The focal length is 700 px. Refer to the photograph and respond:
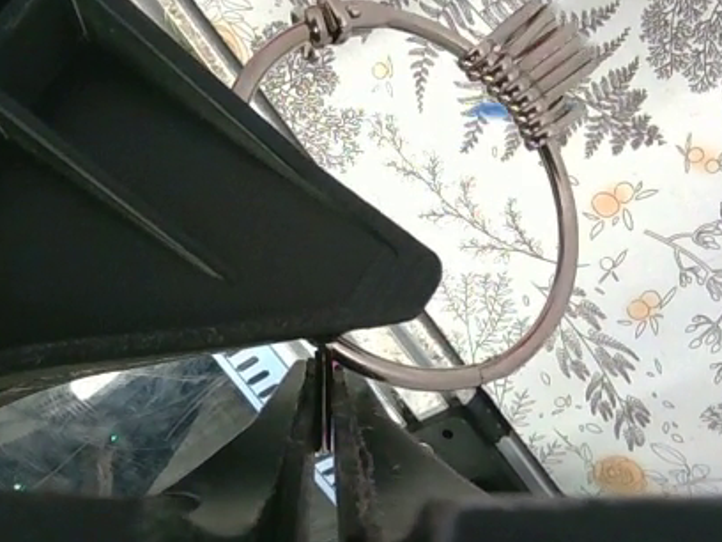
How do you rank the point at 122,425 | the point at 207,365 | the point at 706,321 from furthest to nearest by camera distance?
the point at 122,425, the point at 207,365, the point at 706,321

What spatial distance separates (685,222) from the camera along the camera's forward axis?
328 mm

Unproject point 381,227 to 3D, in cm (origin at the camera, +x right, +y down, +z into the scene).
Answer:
(0.3, -0.7, 12.1)

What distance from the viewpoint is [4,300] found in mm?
105

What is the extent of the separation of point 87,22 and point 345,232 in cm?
5.4

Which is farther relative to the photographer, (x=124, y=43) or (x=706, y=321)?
(x=706, y=321)

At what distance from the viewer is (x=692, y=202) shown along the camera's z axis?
324 millimetres

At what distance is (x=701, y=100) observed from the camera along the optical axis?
306mm

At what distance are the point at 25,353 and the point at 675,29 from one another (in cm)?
29.3

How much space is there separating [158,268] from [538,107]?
0.083 m

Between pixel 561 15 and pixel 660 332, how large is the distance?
162 mm

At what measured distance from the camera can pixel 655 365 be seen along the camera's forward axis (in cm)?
36.1

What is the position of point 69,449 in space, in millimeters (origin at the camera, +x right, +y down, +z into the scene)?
(-210, 128, 487)

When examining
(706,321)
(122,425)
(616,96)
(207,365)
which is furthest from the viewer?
(122,425)

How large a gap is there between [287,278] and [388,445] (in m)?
0.036

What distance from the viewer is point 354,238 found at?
12.1cm

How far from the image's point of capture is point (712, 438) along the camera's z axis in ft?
1.208

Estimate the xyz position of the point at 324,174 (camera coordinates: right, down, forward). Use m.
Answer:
(-0.006, -0.017, 0.120)

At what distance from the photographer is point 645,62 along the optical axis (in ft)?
1.004

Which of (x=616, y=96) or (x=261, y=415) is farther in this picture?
(x=616, y=96)

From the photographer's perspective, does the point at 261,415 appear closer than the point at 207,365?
Yes

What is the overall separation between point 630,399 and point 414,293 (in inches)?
11.44

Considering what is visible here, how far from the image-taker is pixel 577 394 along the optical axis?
0.378 m
